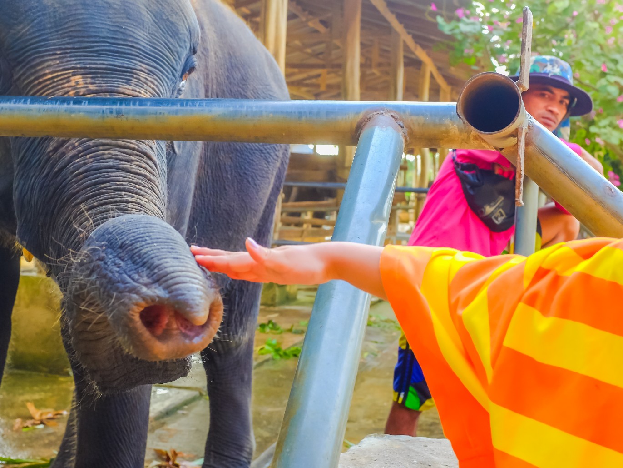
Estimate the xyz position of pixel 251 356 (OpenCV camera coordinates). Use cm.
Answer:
(-28, 57, 351)

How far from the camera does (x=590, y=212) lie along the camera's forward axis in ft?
3.59

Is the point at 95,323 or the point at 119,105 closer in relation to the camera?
the point at 119,105

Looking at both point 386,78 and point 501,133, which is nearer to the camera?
point 501,133

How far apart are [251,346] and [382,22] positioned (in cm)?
711

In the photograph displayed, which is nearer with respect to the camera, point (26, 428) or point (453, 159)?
point (453, 159)

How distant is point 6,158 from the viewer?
80.8 inches

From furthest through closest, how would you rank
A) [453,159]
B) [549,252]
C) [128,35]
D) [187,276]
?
[453,159]
[128,35]
[187,276]
[549,252]

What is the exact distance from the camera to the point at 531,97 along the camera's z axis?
2.95 metres

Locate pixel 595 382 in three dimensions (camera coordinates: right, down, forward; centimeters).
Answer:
(28, 14, 76)

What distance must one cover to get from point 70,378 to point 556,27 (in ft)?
15.9

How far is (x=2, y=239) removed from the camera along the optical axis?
236 cm

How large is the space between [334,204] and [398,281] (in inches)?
367

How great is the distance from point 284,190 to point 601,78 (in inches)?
330

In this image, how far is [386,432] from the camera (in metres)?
3.02

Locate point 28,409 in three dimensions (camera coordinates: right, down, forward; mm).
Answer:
(-1410, 874, 3701)

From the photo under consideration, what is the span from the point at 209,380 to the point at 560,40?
15.9ft

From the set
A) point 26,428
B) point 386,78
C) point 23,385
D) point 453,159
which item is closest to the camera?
point 453,159

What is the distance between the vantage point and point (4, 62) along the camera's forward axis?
74.4 inches

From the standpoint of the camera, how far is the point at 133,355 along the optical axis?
1377 millimetres

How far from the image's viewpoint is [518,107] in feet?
2.93

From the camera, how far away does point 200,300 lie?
3.71 ft

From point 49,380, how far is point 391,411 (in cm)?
233
